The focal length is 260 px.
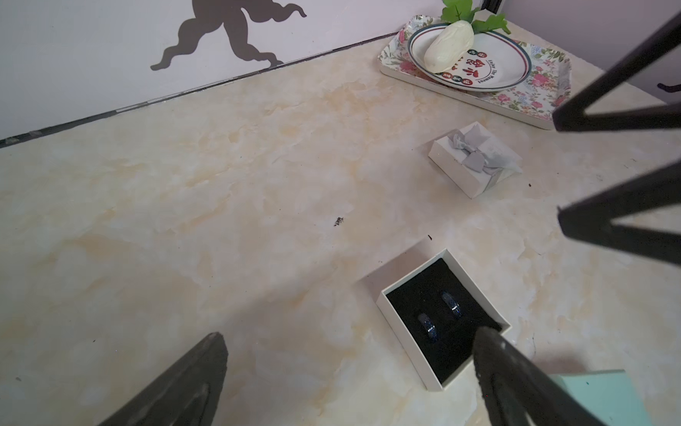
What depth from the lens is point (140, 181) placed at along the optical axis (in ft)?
0.982

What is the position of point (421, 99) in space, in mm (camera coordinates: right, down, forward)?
(126, -166, 390)

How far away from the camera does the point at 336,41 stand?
0.468 meters

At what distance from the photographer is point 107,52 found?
0.339m

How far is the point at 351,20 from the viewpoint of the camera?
45.8 cm

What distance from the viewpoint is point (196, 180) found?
303mm

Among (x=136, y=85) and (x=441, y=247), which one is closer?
(x=441, y=247)

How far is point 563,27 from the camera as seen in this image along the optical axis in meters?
0.528

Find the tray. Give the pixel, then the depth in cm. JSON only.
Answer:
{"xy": [534, 96], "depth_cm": 39.5}

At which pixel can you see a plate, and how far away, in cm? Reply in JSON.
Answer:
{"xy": [502, 62], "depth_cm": 42.8}

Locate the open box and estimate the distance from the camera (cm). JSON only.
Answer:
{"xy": [441, 320], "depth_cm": 20.5}

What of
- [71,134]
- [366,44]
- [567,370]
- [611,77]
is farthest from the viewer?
[366,44]

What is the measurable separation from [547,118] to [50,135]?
0.678m

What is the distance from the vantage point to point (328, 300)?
0.236m

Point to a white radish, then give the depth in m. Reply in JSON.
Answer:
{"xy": [450, 47], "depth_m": 0.382}

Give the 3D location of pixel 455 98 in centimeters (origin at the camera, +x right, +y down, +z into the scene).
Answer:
(18.0, -16.7, 39.1)

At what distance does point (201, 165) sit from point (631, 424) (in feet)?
1.403

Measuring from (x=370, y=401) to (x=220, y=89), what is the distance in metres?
0.418

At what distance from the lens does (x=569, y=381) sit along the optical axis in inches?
7.23

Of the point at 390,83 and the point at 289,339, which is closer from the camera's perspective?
the point at 289,339
